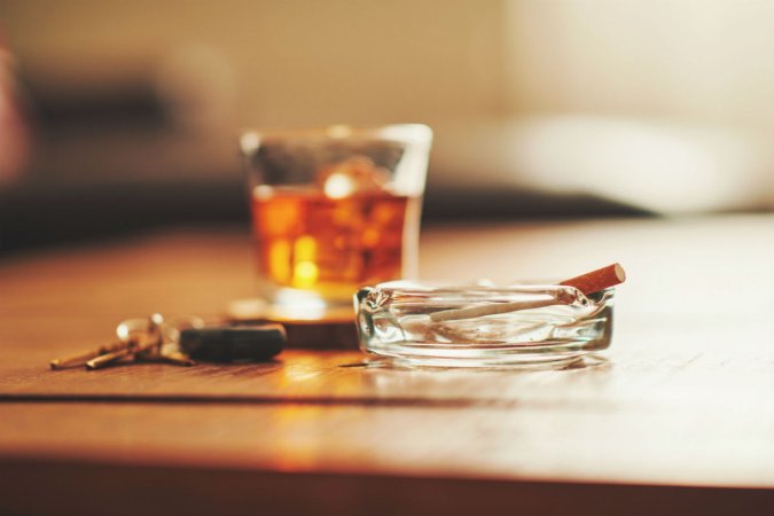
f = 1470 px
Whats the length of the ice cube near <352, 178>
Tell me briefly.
Somewhere around 0.04 meters.
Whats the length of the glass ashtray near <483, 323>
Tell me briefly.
Somewhere around 0.10 meters.
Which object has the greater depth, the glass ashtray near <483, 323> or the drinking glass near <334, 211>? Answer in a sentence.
The drinking glass is further.
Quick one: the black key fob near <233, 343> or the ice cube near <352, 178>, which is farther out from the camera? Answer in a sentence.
My answer is the ice cube.
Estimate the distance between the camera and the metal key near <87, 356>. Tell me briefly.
Estimated at 0.59 meters.
